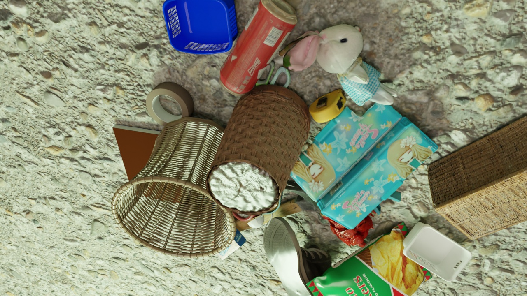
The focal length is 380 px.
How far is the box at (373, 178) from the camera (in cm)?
69.1
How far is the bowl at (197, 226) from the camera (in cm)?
90.5
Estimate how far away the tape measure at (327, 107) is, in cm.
67.4
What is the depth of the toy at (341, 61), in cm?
60.1
